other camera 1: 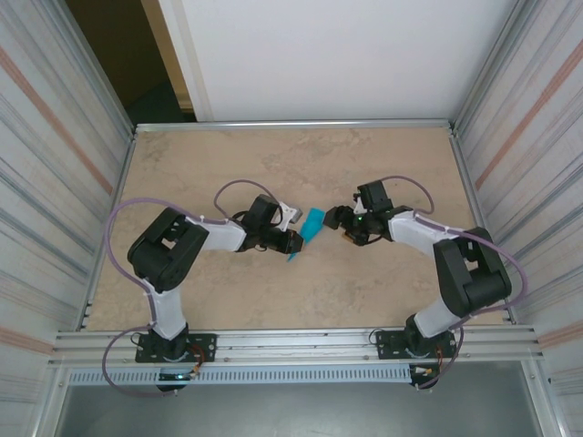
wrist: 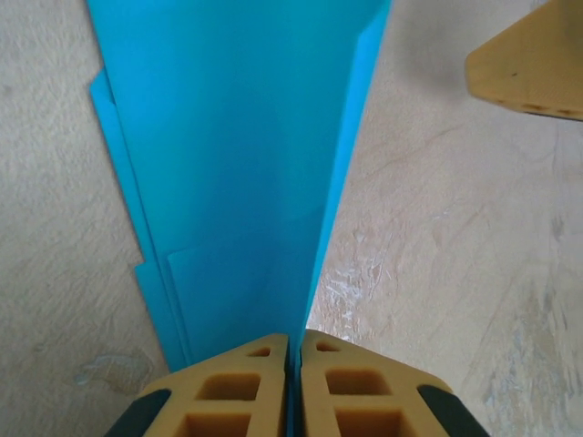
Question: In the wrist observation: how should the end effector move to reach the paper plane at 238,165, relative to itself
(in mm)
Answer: 14 left, 43 up, 21 forward

